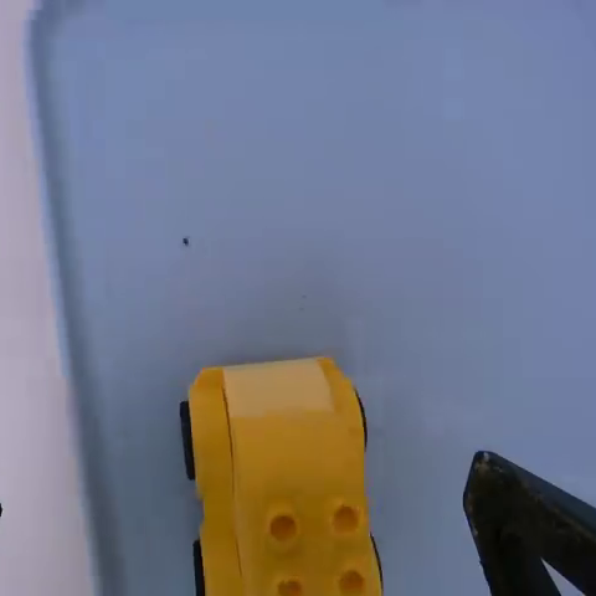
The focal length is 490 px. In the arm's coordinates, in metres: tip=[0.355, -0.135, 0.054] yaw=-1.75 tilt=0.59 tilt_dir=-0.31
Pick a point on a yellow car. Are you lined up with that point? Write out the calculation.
Yellow car: at (292, 477)
Going straight down, the gripper lands at: (217, 449)
Error right in the picture ≈ 0.018 m
Error up in the picture ≈ -0.006 m
Picture right, in the arm's axes = (cos(yaw), sin(yaw)) = (cos(-1.75), sin(-1.75)) = (-0.178, -0.984)
Picture up, in the arm's axes = (-sin(yaw), cos(yaw)) = (0.984, -0.178)
Move = error right × picture right + error up × picture up = 0.018 × (-0.178, -0.984) + (-0.006) × (0.984, -0.178) = (-0.009, -0.017) m
New position = tip + move = (0.355, -0.135) + (-0.009, -0.017) = (0.346, -0.152) m
Length of the move = √((-0.009)² + (-0.017)²) = 0.019 m
Lined up (within 0.02 m)? 0.019 < 0.02, so yes
